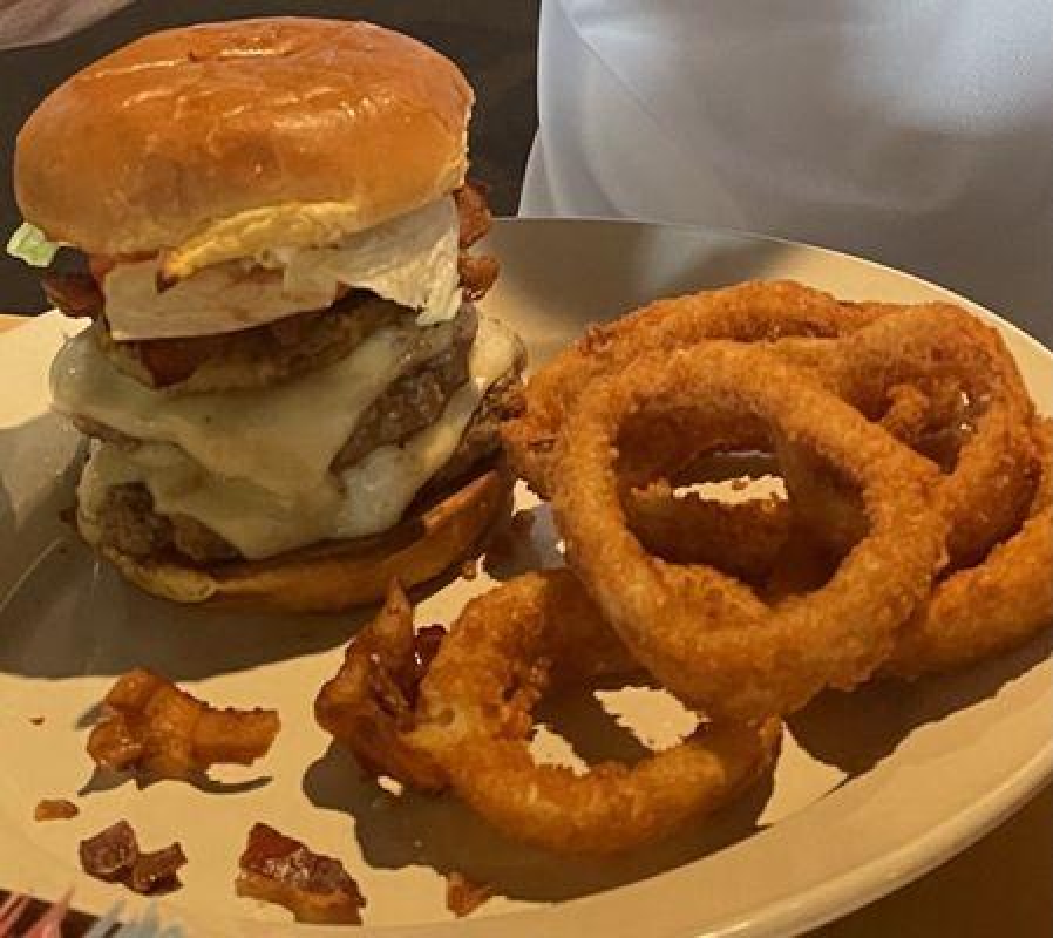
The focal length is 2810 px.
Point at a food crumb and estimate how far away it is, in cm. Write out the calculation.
Pixel: (296, 878)
Edge pixels: (245, 852), (359, 913)
Size in pixels = sqrt((359 - 245)**2 + (913 - 852)**2) = 129 px
Real size ~ 2.8 cm
Distance from the camera = focal length * real size / size in pixels = 2810 * 2.8 / 129 = 61.0 cm
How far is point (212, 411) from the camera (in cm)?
69.5
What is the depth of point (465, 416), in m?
0.72
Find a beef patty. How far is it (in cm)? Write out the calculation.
Pixel: (202, 545)
Edge pixels: (104, 545), (517, 409)
Size in pixels = sqrt((517 - 104)**2 + (545 - 409)**2) = 435 px
Real size ~ 11.0 cm
Distance from the camera = focal length * real size / size in pixels = 2810 * 11.0 / 435 = 71.1 cm
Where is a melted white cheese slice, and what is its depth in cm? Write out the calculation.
Pixel: (317, 503)
Edge pixels: (87, 531), (510, 366)
Size in pixels = sqrt((510 - 87)**2 + (531 - 366)**2) = 454 px
Real size ~ 11.4 cm
Distance from the camera = focal length * real size / size in pixels = 2810 * 11.4 / 454 = 70.6 cm
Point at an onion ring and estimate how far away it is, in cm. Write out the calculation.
Pixel: (709, 601)
Edge pixels: (582, 399), (882, 657)
Size in pixels = sqrt((882 - 582)**2 + (657 - 399)**2) = 396 px
Real size ~ 8.5 cm
Distance from the camera = focal length * real size / size in pixels = 2810 * 8.5 / 396 = 60.3 cm
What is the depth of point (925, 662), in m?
0.61
